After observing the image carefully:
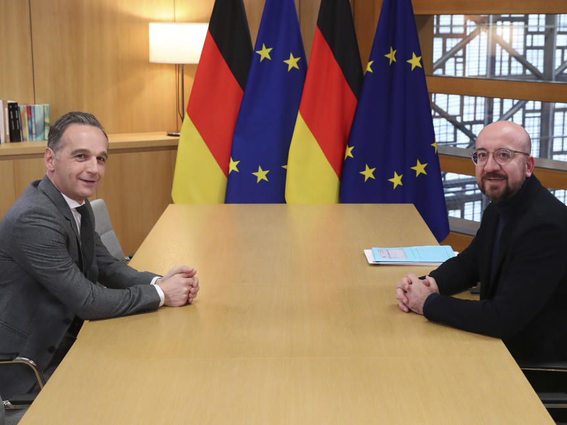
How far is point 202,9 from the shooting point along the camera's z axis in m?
5.30

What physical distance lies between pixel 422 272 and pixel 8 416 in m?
1.39

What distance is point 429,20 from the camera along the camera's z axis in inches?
201

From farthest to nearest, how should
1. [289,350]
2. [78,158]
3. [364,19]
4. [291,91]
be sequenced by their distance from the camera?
[364,19], [291,91], [78,158], [289,350]

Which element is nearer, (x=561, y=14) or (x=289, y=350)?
(x=289, y=350)

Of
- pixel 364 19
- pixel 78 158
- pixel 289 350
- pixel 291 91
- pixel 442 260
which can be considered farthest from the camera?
pixel 364 19

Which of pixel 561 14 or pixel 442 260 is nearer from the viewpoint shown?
pixel 442 260

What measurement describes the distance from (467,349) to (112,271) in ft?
4.08

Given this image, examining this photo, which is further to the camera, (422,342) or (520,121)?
(520,121)

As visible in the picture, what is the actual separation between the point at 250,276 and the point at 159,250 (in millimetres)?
489

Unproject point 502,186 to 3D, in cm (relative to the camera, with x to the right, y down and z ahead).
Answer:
(65, -8, 205)

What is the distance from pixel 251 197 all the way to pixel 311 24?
6.66 ft

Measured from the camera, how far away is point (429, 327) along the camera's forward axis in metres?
1.92

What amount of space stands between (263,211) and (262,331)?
153cm

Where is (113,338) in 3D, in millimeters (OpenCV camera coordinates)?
(-457, 338, 1846)

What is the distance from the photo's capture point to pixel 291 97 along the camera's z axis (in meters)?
4.29

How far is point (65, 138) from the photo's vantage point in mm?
2093

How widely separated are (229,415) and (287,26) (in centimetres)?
322

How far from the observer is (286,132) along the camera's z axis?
429 cm

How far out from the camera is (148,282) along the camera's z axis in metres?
2.27

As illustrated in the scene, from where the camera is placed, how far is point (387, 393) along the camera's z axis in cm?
152

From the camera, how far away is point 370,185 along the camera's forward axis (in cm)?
420

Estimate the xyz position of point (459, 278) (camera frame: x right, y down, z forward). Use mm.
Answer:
(583, 220, 2269)
